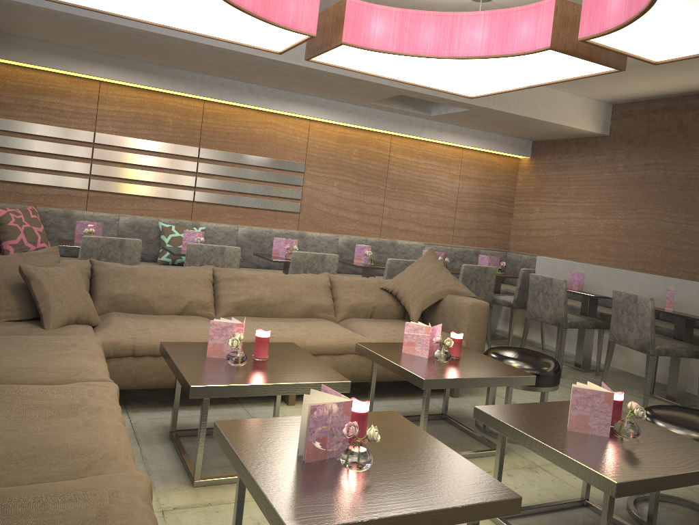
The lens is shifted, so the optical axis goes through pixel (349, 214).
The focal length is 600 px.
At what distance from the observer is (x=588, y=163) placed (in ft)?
21.0

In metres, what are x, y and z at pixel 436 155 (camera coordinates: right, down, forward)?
(0.98, -0.67, 6.81)

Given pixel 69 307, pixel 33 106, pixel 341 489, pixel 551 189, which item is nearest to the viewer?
pixel 341 489

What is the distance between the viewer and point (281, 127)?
597 centimetres

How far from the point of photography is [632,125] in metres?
5.97

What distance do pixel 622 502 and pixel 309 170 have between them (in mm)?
4230

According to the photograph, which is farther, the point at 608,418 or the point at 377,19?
the point at 377,19

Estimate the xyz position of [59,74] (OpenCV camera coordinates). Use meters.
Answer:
(-2.44, -1.18, 5.07)

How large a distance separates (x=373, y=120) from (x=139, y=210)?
246 cm

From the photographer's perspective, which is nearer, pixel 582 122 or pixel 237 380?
pixel 237 380

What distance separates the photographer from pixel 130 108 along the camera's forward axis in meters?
5.34

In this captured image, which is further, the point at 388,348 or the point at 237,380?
the point at 388,348

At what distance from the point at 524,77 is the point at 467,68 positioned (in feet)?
1.05

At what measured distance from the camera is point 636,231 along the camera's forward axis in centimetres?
582

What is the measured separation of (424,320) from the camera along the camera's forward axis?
13.8 ft

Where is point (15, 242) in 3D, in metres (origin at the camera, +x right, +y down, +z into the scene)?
(-2.48, 0.20, 4.47)

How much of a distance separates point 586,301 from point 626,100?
2174mm

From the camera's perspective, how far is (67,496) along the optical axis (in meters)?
1.35

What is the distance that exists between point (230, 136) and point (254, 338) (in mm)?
2988

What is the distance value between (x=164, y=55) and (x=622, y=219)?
453cm

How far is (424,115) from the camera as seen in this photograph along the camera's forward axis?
630 cm

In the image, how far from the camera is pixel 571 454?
194cm

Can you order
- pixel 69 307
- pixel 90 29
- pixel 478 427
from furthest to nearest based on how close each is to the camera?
pixel 90 29
pixel 478 427
pixel 69 307
